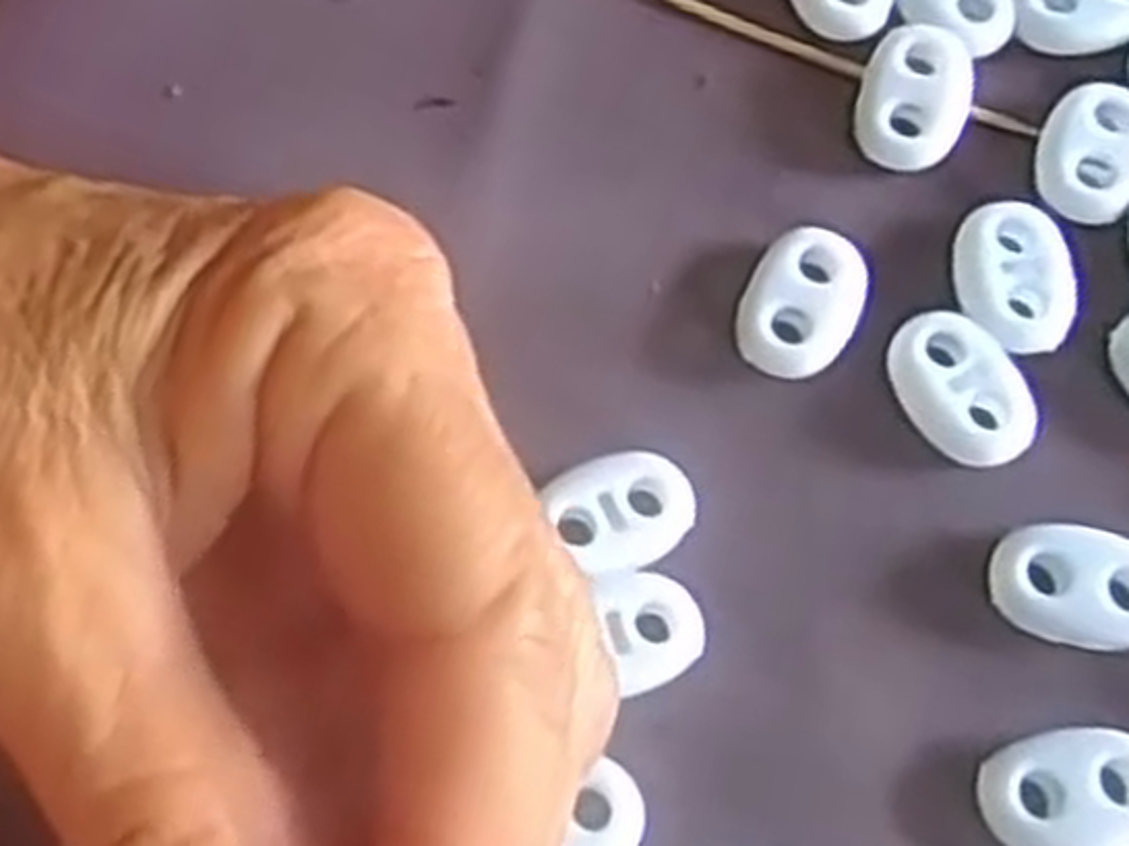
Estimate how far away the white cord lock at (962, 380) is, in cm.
22.5
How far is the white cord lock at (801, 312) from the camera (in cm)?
23.0
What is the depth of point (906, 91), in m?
0.24
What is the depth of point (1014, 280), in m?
0.23
